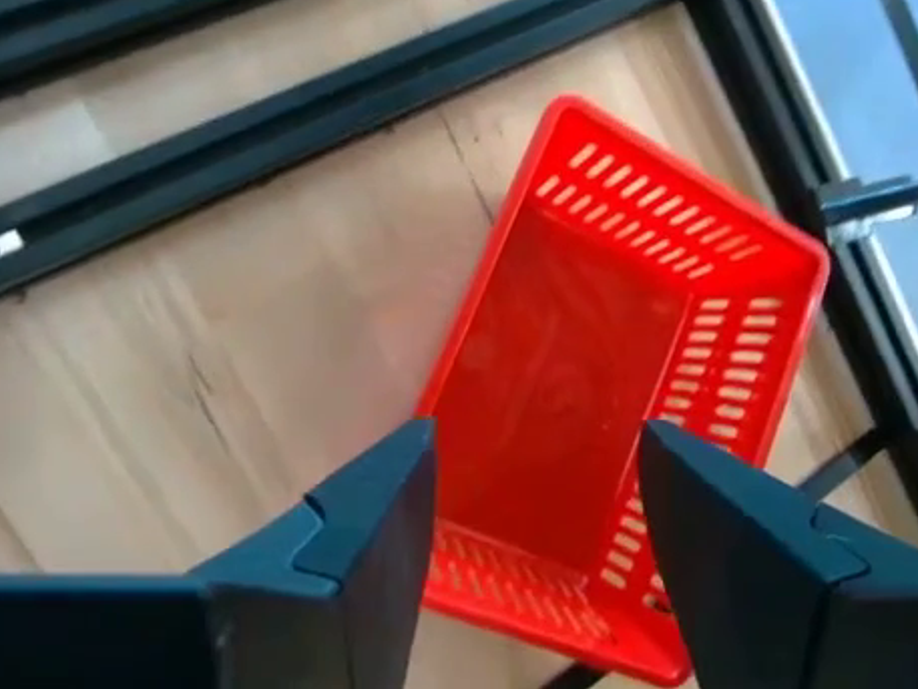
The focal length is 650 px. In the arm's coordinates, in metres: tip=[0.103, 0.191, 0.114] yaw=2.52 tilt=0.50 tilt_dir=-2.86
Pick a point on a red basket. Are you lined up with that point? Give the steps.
Red basket: at (643, 292)
Going straight down, the gripper lands at: (402, 405)
Offset right in the image ≈ 0.100 m
Offset up in the image ≈ 0.043 m
Image right, in the arm's axes = (cos(yaw), sin(yaw)) = (cos(2.52), sin(2.52)) = (-0.813, 0.582)
Image up, in the arm's axes = (-sin(yaw), cos(yaw)) = (-0.582, -0.813)
Move = offset right × image right + offset up × image up = 0.100 × (-0.813, 0.582) + 0.043 × (-0.582, -0.813) = (-0.106, 0.023) m
New position = tip + move = (0.103, 0.191) + (-0.106, 0.023) = (-0.003, 0.214) m
Length of the move = √((-0.106)² + 0.023²) = 0.108 m
Lined up (within 0.02 m)? 0.108 ≥ 0.02, so no
